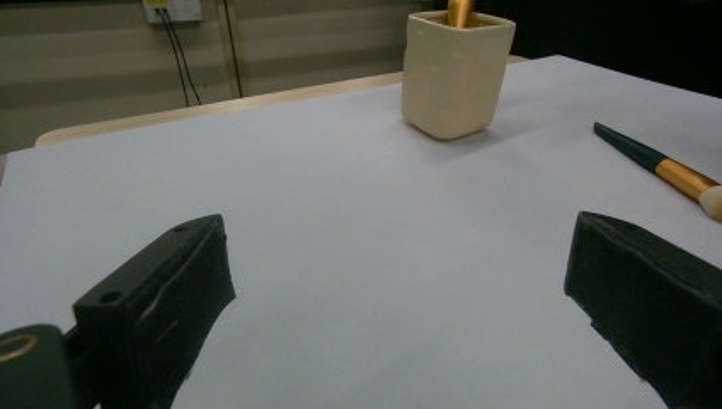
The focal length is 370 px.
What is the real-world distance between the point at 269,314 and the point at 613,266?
6.76 inches

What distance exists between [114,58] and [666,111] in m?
1.432

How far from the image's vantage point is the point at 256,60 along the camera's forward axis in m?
1.457

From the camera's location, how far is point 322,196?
0.296 meters

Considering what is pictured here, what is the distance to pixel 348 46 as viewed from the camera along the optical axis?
1635mm

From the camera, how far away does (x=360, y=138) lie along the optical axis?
37.7cm

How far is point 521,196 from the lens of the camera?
0.303 metres

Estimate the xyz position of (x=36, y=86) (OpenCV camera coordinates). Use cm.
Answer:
(-99.3, -36.3, 112.1)

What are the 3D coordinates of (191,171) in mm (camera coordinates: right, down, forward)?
(-149, -30, 322)

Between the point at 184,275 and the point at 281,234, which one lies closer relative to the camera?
the point at 184,275

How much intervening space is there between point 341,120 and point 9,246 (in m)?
0.297

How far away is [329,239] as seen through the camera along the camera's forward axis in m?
0.256

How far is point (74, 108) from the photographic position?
1196 millimetres

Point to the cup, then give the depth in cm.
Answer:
(457, 72), 32.9 cm

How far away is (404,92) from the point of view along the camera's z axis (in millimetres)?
389

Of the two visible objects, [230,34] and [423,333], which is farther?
[230,34]

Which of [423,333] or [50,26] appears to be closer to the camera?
[423,333]

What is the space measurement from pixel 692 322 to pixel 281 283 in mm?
194
